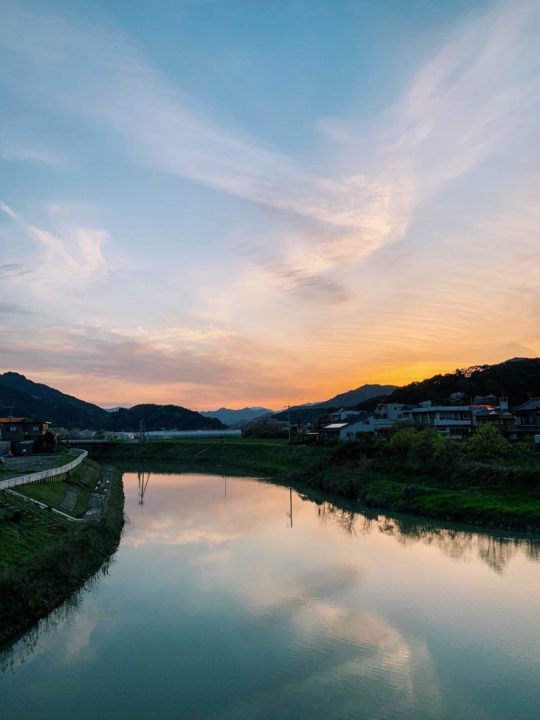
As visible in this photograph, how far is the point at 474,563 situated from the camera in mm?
21016

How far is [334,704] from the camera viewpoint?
10359 millimetres

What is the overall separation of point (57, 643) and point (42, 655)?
681 millimetres

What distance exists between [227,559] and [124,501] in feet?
64.1

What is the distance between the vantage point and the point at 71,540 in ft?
66.8

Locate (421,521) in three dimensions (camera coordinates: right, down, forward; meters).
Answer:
(8.45, 9.03, 29.28)

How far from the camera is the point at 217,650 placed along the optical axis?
43.1ft

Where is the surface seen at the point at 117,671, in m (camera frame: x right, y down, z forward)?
(-3.52, 7.17, 12.11)

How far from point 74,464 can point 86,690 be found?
35868 millimetres

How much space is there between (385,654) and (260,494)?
31812 millimetres

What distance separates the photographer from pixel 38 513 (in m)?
22.7

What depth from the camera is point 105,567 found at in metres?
20.7

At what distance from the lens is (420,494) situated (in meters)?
32.9

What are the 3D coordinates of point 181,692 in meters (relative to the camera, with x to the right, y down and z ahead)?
(-1.87, 7.00, 11.05)

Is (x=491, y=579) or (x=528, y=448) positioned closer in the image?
(x=491, y=579)

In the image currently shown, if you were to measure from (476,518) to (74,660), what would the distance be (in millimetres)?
21764

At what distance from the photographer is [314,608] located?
16.0 m

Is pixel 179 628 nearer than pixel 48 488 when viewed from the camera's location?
Yes

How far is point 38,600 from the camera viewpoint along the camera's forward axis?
1505 centimetres

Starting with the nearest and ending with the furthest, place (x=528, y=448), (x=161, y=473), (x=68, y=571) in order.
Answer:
(x=68, y=571) → (x=528, y=448) → (x=161, y=473)

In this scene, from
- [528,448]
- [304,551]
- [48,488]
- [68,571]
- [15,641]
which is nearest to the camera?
[15,641]

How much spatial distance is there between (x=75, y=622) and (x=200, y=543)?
442 inches

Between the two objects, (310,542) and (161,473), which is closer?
(310,542)
